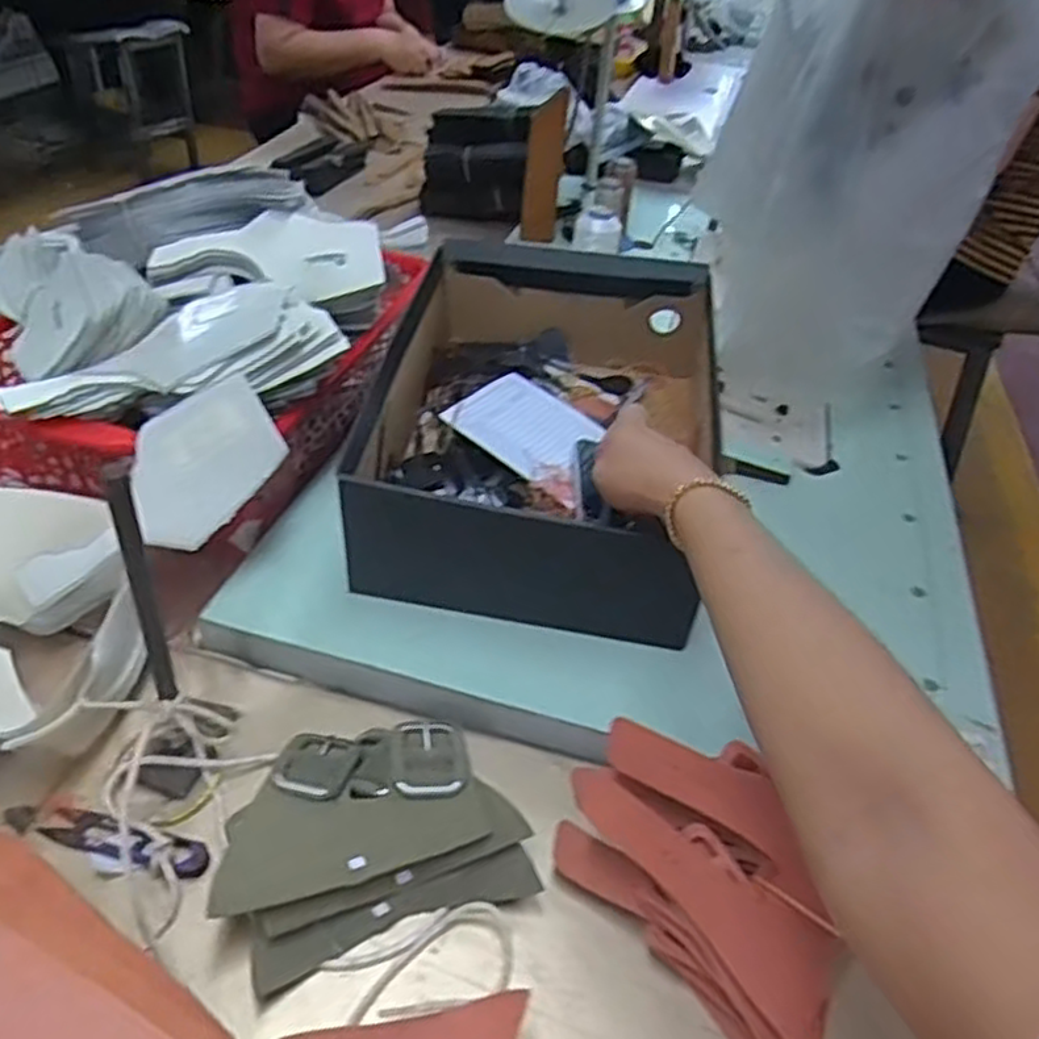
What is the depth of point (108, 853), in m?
0.48
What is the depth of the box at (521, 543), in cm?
70.5
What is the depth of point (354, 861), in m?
0.47
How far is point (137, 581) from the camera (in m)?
0.44
